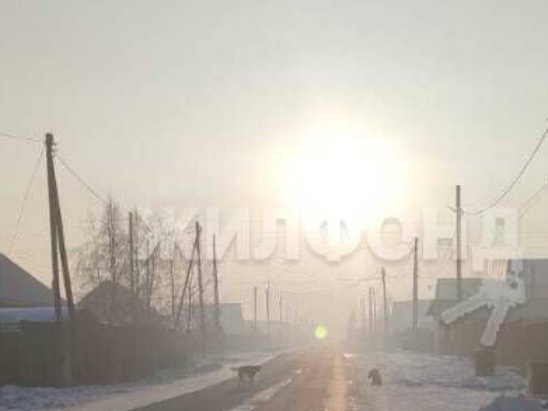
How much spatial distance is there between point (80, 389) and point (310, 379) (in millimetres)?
11788

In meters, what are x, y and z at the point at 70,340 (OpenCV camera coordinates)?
(-7.02, 4.65, 48.52)

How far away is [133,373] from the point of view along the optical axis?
5993cm

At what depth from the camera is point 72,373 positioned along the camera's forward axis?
48.7 meters

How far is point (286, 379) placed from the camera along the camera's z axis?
56.3m

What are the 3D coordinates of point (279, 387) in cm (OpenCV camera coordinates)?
(21, 612, 4680)

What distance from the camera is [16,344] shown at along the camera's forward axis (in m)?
45.2

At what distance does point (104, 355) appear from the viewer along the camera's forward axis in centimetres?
5448

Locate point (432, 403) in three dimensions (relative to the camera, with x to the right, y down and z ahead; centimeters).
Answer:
(423, 526, 3691)

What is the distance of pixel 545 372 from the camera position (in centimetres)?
3621

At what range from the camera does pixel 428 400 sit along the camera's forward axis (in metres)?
38.6

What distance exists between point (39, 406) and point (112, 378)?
18510mm

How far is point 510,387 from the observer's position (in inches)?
1861

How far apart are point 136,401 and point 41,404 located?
256 centimetres

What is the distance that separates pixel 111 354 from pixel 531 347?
683 inches

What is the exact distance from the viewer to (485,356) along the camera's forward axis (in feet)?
187
